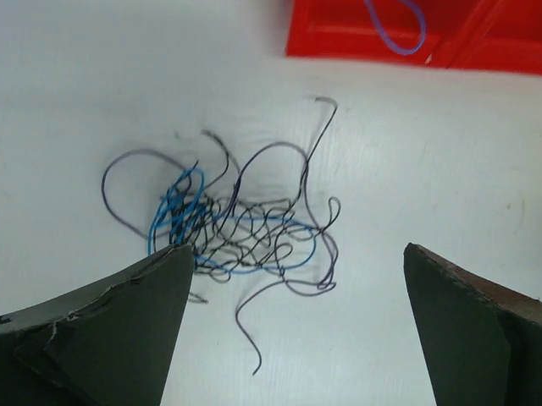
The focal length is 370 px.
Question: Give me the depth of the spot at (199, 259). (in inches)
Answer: 12.1 inches, roughly.

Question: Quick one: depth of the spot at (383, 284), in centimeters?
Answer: Around 33.4 centimeters.

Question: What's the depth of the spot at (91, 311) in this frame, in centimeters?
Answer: 8.3 centimeters from the camera.

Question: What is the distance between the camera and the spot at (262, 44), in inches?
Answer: The camera is 10.8 inches from the spot at (262, 44).

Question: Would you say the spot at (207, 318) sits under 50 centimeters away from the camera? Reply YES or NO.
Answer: YES.

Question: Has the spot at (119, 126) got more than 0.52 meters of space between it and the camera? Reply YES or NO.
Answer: NO.

